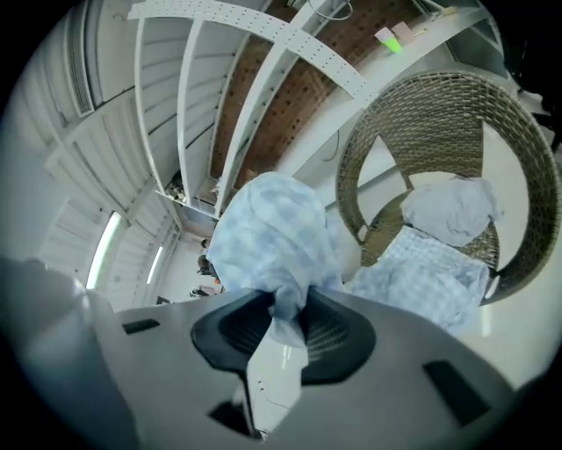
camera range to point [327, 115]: 2.3 feet
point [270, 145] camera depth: 4.6 feet
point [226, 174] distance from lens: 3.3 feet
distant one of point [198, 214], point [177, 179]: Point [198, 214]
